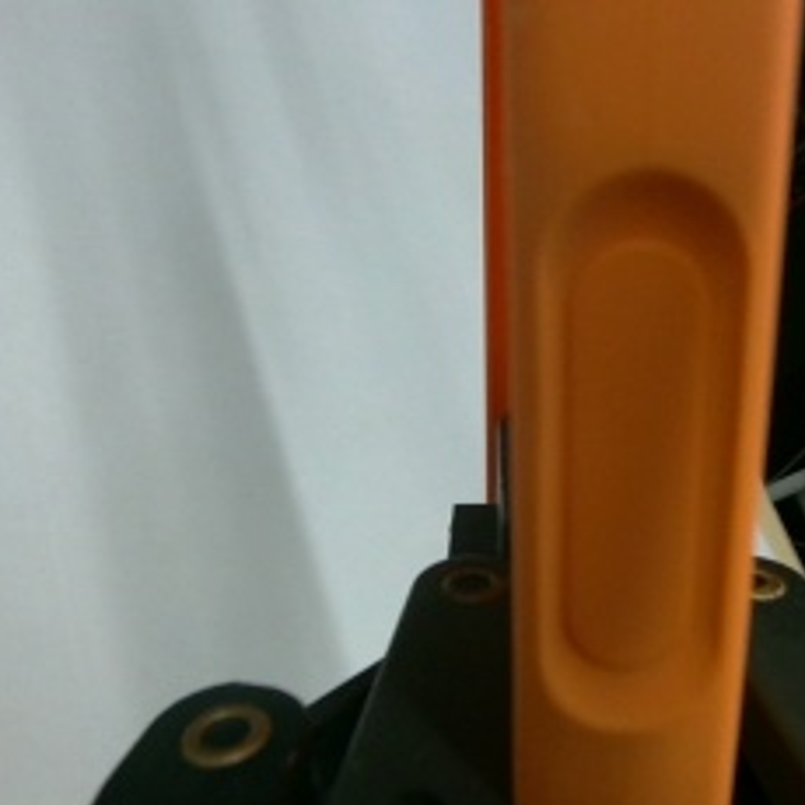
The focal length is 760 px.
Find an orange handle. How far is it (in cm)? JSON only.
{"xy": [638, 85], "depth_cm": 3.6}
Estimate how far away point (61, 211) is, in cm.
20.8
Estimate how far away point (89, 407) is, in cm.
18.8
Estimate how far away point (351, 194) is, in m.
0.312
